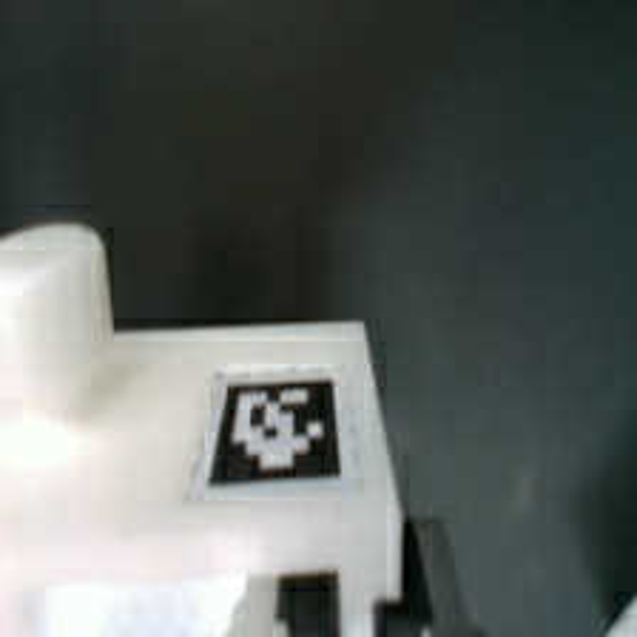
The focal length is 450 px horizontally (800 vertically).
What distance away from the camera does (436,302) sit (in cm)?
12.2

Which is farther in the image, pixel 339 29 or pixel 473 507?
pixel 473 507

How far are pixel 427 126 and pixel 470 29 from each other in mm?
16

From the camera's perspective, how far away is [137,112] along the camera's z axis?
0.115 m

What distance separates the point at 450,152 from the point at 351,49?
0.094ft

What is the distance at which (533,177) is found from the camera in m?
0.113

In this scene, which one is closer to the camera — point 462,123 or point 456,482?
point 462,123

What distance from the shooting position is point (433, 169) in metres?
0.114

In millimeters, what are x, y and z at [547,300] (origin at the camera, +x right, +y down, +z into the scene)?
(59, -2, 120)

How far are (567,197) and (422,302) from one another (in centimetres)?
3.9

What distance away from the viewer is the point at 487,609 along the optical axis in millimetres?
141

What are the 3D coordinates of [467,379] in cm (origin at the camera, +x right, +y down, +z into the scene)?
(4.0, 1.0, 12.6)

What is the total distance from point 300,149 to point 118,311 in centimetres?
5.9

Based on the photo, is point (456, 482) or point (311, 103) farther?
point (456, 482)

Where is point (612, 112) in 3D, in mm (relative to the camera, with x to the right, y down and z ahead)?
(70, -27, 109)

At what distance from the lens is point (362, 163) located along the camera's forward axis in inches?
4.53

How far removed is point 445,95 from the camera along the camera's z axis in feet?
0.363

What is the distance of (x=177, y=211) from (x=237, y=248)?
0.017 m

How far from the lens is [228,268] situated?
12.3 centimetres

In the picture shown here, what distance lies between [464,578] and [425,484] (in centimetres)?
2.3

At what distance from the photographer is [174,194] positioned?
12.0 centimetres
